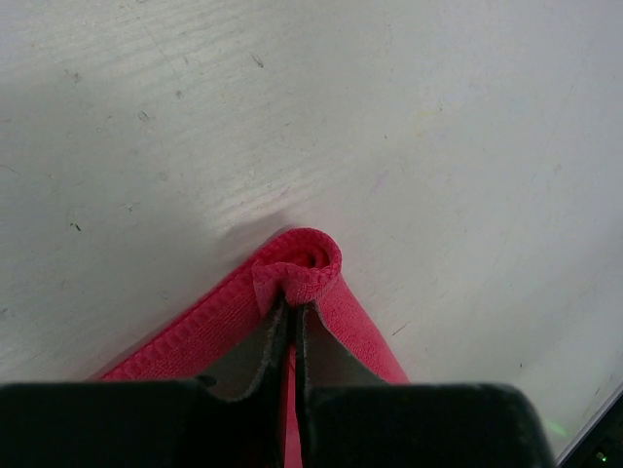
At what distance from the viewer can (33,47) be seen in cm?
10.1

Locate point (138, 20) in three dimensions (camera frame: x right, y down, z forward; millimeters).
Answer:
(-53, -64, 111)

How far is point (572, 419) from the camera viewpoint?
14.19 inches

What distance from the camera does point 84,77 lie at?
10.8 centimetres

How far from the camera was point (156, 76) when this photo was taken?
0.384 ft

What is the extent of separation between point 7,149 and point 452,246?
19.2 cm

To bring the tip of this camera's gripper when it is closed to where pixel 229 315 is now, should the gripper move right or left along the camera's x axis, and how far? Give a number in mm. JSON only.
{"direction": "left", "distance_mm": 25}

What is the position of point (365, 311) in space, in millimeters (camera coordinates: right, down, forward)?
(23, 36, 186)

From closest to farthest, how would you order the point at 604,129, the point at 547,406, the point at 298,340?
the point at 298,340 < the point at 604,129 < the point at 547,406

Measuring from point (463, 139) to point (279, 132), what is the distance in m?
0.102

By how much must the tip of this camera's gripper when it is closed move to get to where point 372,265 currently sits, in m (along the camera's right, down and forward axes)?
(0.034, -0.011, 0.033)

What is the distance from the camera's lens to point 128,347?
0.437 feet

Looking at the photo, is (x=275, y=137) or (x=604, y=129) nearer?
(x=275, y=137)

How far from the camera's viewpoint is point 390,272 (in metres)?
0.189

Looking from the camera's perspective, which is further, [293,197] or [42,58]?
[293,197]

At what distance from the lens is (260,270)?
140 mm

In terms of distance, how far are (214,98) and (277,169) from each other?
0.110 ft

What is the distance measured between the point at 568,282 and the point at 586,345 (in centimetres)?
9.0

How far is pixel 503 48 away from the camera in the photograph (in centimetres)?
19.0

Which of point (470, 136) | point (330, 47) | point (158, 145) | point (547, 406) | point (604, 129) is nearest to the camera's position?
point (158, 145)

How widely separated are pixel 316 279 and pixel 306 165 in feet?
0.149

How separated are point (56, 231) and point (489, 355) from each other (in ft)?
0.833

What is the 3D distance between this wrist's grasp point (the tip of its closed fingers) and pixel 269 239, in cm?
2.6

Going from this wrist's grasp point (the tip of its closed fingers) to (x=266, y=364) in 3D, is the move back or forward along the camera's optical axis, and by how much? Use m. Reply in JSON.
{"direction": "back", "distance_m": 0.066}

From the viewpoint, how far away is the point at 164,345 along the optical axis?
0.136 meters

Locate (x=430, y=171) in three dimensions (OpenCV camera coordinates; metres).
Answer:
(0.055, -0.032, 0.185)

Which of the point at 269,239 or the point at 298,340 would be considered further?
the point at 269,239
